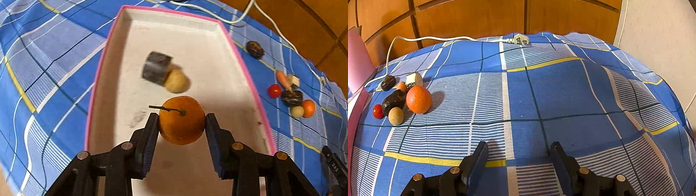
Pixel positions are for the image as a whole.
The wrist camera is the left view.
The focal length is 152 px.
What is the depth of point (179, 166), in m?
0.13
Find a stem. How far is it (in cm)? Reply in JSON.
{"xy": [172, 109], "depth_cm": 10.7}
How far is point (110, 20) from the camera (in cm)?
24.3
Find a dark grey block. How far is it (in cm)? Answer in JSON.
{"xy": [156, 68], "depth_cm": 16.1}
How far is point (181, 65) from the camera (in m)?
0.21
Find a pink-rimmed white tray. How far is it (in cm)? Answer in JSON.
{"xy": [215, 61], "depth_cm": 24.2}
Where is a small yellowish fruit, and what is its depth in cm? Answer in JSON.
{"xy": [175, 81], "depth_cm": 16.7}
